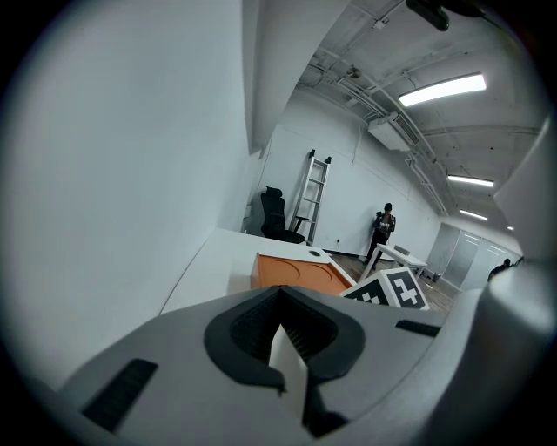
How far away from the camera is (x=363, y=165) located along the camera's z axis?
2.623m

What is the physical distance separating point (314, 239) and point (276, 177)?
156.0cm

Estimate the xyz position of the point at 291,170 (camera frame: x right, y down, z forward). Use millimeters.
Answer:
(231, -984, 2335)

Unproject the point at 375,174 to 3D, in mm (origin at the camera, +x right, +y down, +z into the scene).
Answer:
(2405, -1217, 2752)

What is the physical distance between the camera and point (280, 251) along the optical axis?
0.590 m

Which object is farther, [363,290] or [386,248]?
[386,248]

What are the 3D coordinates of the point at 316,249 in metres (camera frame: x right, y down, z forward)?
(0.217, 0.156, 0.749)

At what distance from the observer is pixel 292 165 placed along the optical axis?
2.317 meters

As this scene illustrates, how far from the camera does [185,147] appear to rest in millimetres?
177

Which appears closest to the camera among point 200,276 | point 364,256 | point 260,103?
point 200,276

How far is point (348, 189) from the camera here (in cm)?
269.6

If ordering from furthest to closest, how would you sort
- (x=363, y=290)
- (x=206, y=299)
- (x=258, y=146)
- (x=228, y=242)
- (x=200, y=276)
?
1. (x=258, y=146)
2. (x=228, y=242)
3. (x=200, y=276)
4. (x=206, y=299)
5. (x=363, y=290)

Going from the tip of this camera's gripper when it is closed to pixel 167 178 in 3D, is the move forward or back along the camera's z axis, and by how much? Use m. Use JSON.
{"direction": "forward", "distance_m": 0.045}

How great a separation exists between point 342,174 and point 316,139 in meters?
0.917

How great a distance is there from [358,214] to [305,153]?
1931mm

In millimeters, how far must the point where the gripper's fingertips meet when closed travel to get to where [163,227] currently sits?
211

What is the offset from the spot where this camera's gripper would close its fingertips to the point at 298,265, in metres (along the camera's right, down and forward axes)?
(0.047, 0.067, 0.251)

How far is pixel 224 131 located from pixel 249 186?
131.6cm

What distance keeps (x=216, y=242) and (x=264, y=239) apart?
24.6cm

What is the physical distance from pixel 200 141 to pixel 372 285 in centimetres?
37.3

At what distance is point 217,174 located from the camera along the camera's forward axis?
0.419m

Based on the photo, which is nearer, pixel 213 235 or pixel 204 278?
pixel 204 278

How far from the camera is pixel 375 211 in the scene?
119.29 inches

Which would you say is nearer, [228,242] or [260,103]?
[228,242]

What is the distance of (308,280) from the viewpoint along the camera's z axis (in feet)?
1.009

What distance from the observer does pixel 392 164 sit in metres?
2.787

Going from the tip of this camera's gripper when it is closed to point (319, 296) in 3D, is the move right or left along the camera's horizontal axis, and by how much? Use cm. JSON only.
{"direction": "right", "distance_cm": 1.9}
